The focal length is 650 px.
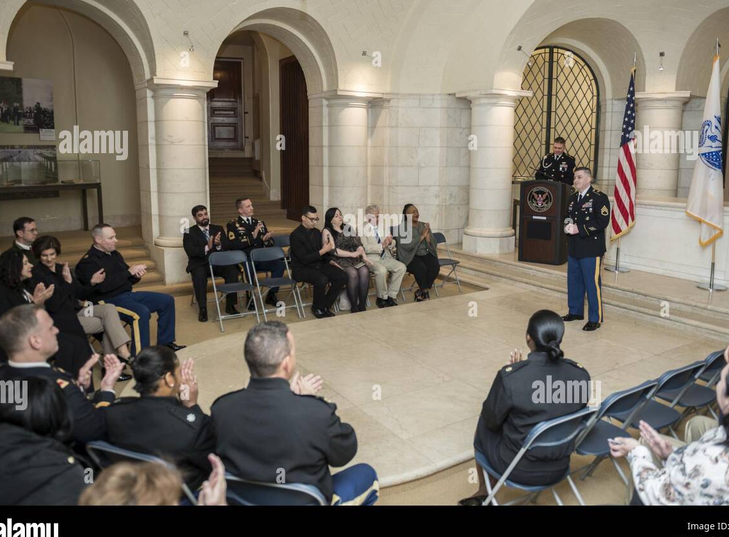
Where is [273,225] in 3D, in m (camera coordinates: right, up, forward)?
(-1.57, 0.75, 11.19)

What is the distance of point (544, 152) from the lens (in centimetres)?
1183

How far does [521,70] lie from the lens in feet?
30.9

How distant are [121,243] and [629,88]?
7017mm

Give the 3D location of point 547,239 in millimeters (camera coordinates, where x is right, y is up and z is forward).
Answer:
(2495, 388, 8750)

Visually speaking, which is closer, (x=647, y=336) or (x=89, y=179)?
(x=647, y=336)

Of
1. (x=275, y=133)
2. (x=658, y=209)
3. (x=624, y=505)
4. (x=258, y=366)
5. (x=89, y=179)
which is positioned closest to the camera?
(x=258, y=366)

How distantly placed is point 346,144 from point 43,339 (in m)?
7.26

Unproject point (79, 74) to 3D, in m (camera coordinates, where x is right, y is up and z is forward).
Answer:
(-4.46, 3.04, 10.15)

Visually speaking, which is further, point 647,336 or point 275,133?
point 275,133

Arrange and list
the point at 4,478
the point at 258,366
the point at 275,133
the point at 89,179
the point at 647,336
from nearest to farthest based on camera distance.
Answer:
the point at 4,478 < the point at 258,366 < the point at 647,336 < the point at 89,179 < the point at 275,133

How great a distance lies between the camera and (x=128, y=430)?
2.64 m

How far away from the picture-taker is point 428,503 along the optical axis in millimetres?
3604

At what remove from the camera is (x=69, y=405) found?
2.61 metres

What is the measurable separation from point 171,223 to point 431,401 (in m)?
4.98

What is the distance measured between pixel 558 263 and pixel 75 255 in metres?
6.45

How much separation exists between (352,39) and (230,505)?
314 inches

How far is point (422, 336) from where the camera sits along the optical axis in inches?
246

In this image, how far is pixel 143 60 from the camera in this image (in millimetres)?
8153

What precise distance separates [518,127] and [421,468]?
9419 mm

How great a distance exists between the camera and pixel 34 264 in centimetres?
569

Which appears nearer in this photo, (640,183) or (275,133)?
(640,183)

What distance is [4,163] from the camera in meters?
8.96
